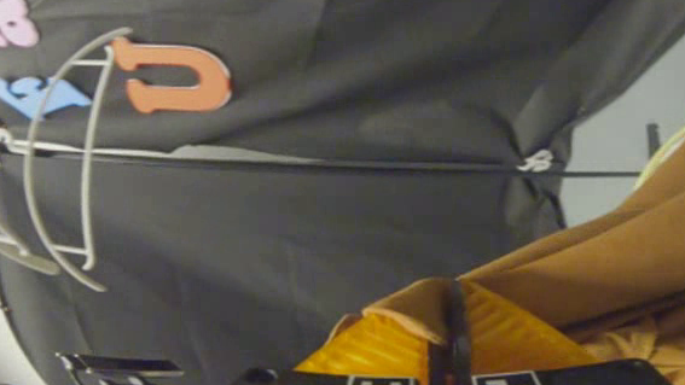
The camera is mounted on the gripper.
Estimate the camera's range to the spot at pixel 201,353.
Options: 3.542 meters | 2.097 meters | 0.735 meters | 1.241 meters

1.241 meters

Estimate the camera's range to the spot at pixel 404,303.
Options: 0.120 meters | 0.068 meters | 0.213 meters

0.120 meters

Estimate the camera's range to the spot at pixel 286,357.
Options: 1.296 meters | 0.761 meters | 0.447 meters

1.296 meters

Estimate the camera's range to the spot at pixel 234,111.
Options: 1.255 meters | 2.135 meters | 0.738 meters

1.255 meters

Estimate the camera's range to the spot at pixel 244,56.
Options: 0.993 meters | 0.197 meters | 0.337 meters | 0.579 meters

0.993 meters

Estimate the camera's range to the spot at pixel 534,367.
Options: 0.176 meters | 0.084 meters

0.084 meters

